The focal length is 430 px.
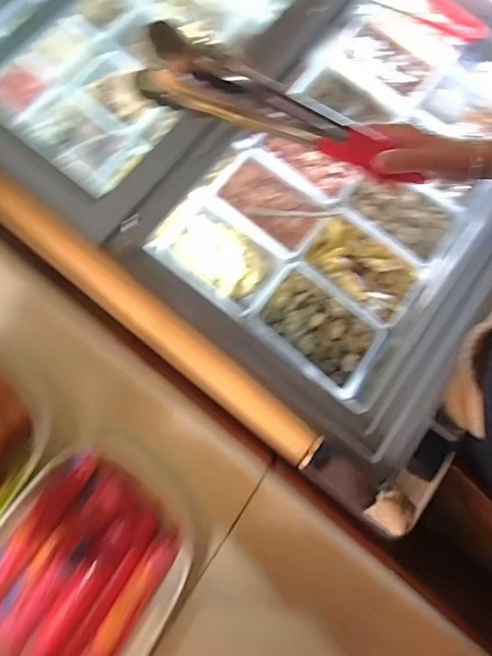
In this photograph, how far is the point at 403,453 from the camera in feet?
1.72

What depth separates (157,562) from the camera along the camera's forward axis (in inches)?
15.71

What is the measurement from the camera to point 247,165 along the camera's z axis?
0.75 meters

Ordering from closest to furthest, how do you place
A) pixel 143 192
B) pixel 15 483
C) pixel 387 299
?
pixel 15 483, pixel 143 192, pixel 387 299

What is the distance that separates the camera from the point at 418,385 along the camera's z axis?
1.841 ft

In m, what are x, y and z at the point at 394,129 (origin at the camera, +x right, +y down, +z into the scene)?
(0.143, -0.190, 0.367)

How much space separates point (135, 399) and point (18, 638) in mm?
162

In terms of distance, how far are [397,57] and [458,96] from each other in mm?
149

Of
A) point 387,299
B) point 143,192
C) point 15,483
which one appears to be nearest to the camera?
point 15,483

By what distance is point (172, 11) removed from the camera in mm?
757

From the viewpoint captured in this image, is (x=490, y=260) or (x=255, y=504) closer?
(x=255, y=504)

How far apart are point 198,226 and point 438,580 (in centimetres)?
64.0

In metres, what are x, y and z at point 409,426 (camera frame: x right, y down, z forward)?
(0.192, 0.100, 0.540)

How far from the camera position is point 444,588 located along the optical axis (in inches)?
28.54

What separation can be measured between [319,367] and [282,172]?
1.108 feet

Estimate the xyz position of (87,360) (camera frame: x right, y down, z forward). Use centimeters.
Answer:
(-14.6, 2.0, 44.0)

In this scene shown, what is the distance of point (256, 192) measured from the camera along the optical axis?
0.76 meters

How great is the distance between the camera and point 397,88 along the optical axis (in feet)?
2.36

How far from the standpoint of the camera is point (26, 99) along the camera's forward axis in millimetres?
756

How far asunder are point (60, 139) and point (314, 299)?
545 millimetres

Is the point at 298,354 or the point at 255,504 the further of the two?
the point at 298,354

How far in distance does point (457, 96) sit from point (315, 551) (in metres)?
0.81
